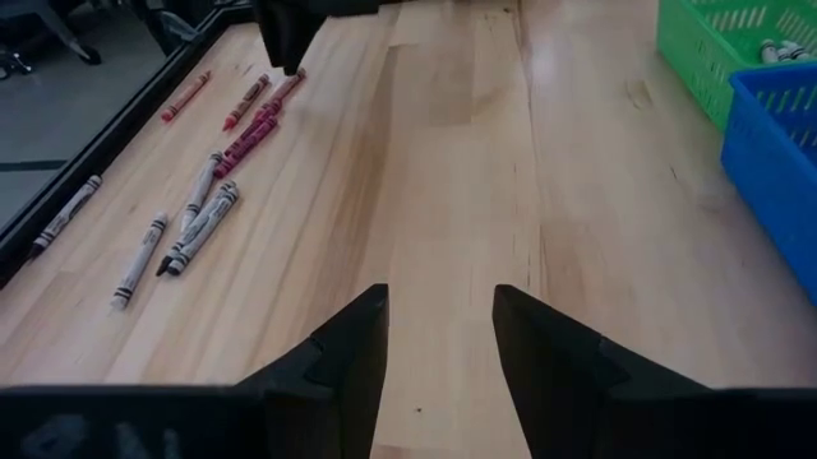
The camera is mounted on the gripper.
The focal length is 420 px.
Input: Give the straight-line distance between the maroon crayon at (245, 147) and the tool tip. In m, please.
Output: 0.308 metres.
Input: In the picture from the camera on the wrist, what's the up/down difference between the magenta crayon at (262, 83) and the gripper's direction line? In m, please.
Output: Up 0.056 metres.
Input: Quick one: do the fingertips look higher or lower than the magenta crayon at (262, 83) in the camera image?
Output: Lower.
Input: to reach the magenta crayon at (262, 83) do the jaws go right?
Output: Nope.
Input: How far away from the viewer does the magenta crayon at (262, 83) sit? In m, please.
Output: 0.430 metres.
